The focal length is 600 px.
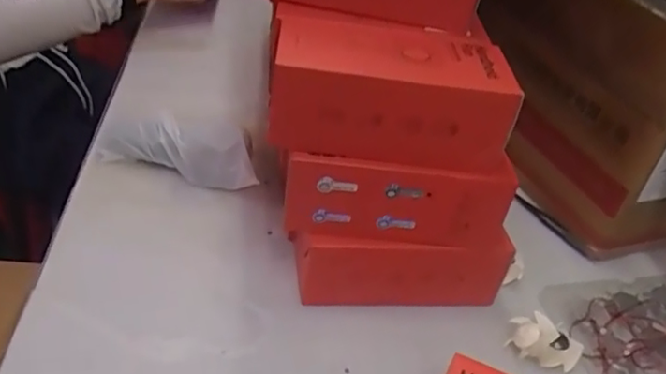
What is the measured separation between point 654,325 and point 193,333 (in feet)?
1.366

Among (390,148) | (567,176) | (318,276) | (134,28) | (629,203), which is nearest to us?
(390,148)

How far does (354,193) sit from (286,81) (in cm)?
10.9

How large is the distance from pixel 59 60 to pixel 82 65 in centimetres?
4.4

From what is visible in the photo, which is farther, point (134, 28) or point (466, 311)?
point (134, 28)

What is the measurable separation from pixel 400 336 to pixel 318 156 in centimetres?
17.5

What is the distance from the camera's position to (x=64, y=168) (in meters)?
1.121

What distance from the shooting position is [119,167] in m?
0.644

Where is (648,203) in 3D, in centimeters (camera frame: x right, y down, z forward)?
(31.7, 1.7, 60.9)

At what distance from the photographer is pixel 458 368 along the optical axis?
0.420 m

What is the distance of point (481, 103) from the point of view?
435mm

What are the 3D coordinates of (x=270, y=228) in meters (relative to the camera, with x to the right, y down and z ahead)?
(-0.064, 0.042, 0.606)

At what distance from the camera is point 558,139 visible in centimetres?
68.5

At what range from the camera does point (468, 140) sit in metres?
0.457

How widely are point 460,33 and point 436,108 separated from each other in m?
0.117

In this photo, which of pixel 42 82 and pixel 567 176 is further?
pixel 42 82

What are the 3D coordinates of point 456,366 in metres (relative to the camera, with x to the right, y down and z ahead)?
(0.086, 0.125, 0.421)

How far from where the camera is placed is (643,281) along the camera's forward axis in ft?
2.026

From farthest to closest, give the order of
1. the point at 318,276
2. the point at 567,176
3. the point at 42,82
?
the point at 42,82
the point at 567,176
the point at 318,276

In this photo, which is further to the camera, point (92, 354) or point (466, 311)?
point (466, 311)

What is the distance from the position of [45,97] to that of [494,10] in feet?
2.446

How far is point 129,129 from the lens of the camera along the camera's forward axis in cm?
65.1

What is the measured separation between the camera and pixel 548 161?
2.285 feet
